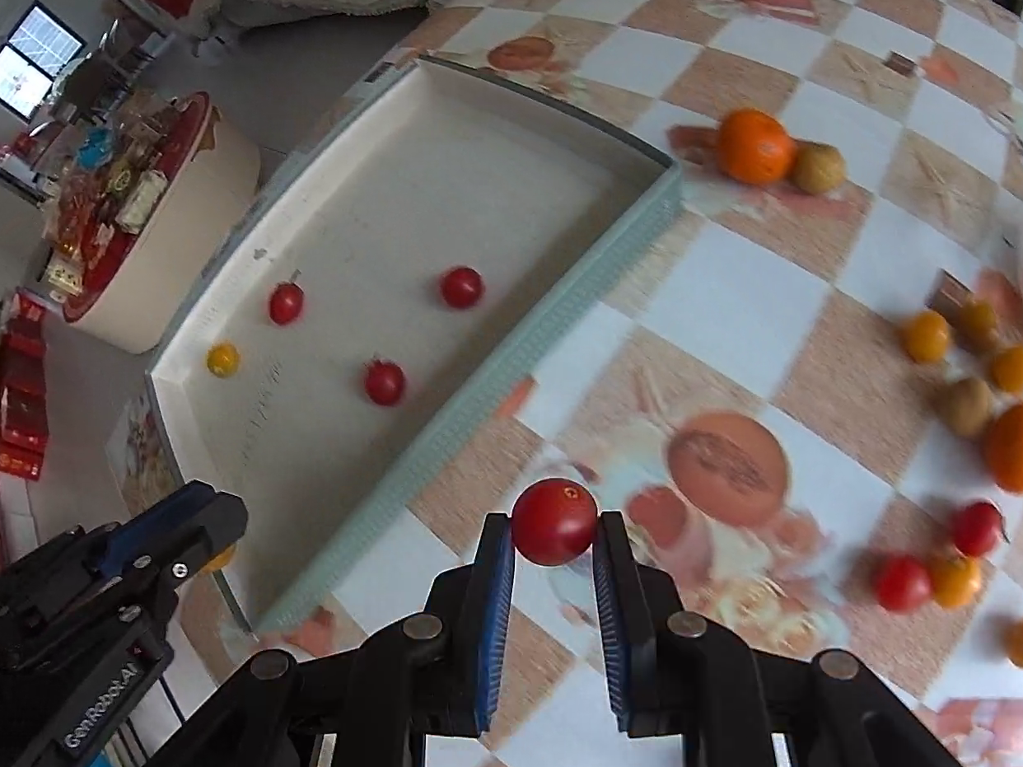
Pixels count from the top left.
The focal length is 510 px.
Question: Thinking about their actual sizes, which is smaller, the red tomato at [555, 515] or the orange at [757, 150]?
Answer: The red tomato.

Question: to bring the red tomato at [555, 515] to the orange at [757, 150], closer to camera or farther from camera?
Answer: Farther.

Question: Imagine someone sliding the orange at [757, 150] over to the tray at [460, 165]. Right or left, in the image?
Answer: Left.

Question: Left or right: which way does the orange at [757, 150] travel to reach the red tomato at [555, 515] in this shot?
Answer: Left.

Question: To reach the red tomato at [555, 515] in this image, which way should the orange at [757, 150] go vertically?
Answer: Down.

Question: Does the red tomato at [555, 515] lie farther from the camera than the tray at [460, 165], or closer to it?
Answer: Closer.

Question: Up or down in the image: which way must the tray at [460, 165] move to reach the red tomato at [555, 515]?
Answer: Down.

